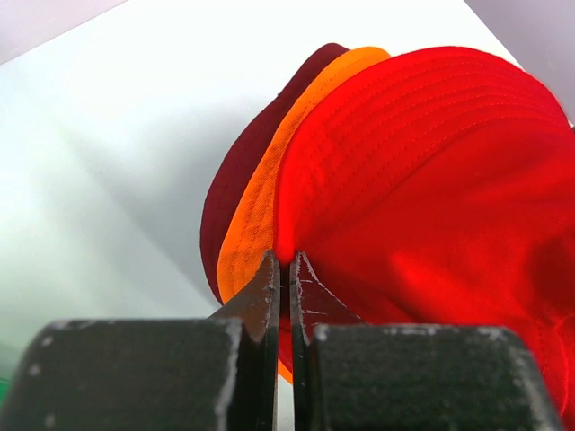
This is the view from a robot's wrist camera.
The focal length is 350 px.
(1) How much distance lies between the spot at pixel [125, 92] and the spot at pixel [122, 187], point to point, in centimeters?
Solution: My estimate is 9.5 centimeters.
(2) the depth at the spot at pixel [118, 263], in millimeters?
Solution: About 304 millimeters.
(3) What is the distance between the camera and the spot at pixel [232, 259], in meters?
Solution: Maybe 0.149 meters.
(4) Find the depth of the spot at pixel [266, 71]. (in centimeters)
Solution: Roughly 38.3 centimeters from the viewpoint.
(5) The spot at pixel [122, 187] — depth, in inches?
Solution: Depth: 12.5 inches.
